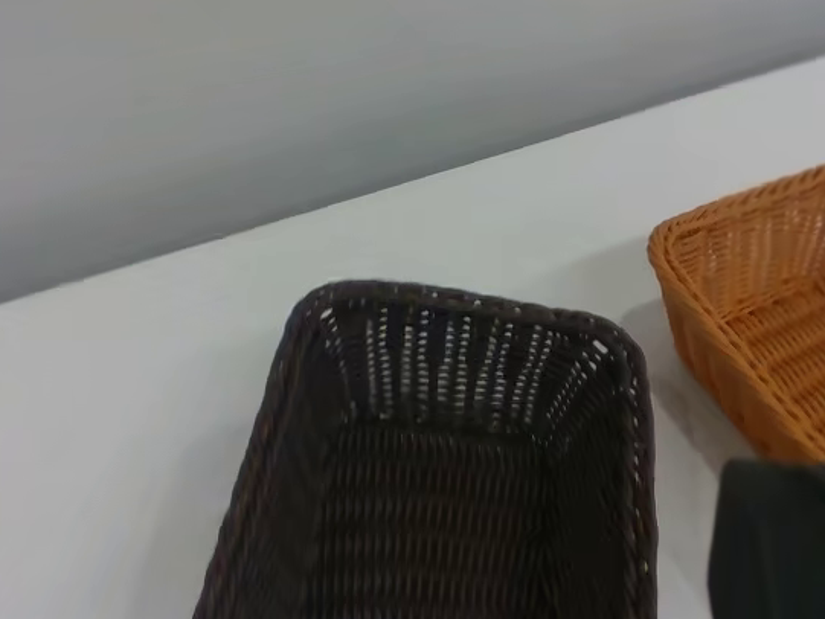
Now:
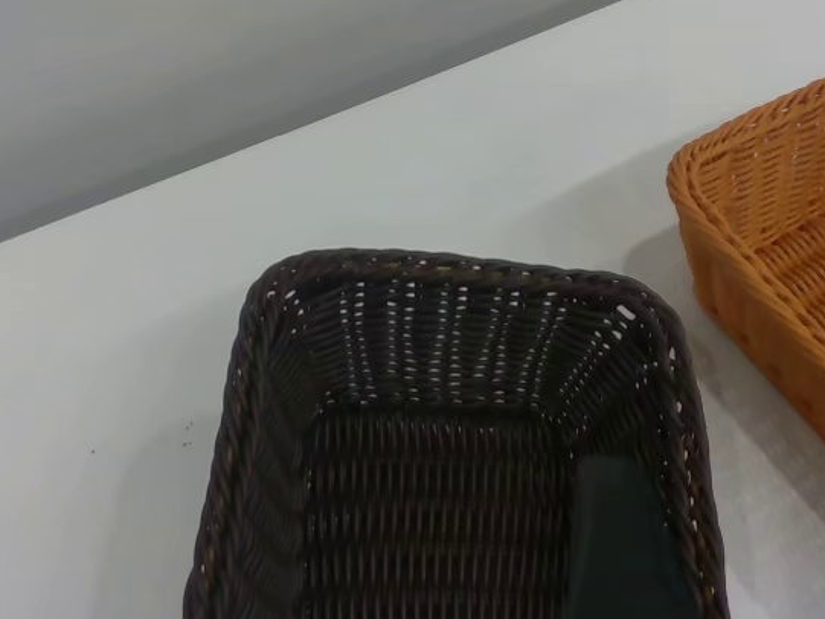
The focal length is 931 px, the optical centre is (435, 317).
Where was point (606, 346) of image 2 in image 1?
[583, 376]
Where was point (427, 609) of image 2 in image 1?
[418, 582]
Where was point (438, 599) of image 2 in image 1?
[428, 576]
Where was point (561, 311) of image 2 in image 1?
[547, 344]
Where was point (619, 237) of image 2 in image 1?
[616, 300]
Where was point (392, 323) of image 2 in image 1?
[409, 346]
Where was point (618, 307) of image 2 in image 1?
[593, 341]
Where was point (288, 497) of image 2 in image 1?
[312, 482]
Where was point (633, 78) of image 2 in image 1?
[642, 171]
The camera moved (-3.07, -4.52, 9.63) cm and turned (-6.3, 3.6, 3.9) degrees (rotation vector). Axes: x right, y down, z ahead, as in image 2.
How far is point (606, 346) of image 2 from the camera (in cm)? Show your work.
Same point in image 1: (583, 376)
Lens distortion: small
With the camera's turn undone = (583, 376) rotated by (6.3, -3.6, -3.9) degrees = (524, 265)
Shift in x = 524 - 606 = -82 px
Pixels from centre = 524 - 435 = 89 px
Depth = (focal length * move right - pixels from centre * move ahead) / shift = (931 * (-3.07) - 89 * 9.63) / (-82) = (-2858.17 - 857.07) / (-82) = -3715.24 / (-82) = 45.3 cm
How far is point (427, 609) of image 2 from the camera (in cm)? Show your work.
Same point in image 1: (418, 582)
Lens distortion: small
With the camera's turn undone = (418, 582) rotated by (6.3, -3.6, -3.9) degrees = (375, 477)
Shift in y = 477 - 609 = -132 px
Pixels from centre = 477 - 317 = 160 px
Depth = (focal length * move down - pixels from centre * move ahead) / shift = (931 * (-4.52) - 160 * 9.63) / (-132) = (-4208.12 - 1540.8) / (-132) = -5748.92 / (-132) = 43.6 cm
